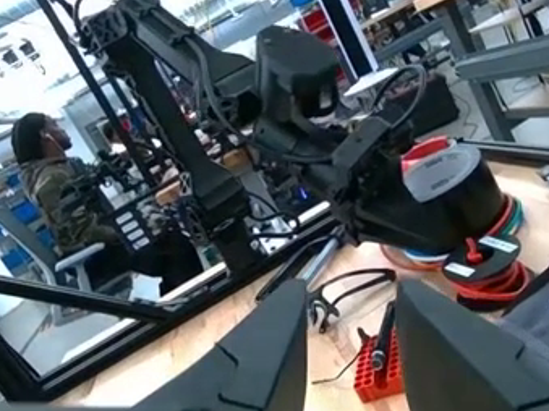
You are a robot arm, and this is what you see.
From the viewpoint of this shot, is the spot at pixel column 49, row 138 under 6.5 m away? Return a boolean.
true

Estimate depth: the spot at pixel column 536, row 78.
2.11 m

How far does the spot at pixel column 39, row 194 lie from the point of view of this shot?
2.69 m

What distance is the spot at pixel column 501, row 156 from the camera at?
0.69 m

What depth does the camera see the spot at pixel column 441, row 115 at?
4.15 m

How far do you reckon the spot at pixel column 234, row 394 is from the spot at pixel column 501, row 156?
0.70 m

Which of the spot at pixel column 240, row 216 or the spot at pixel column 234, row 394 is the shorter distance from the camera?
the spot at pixel column 234, row 394

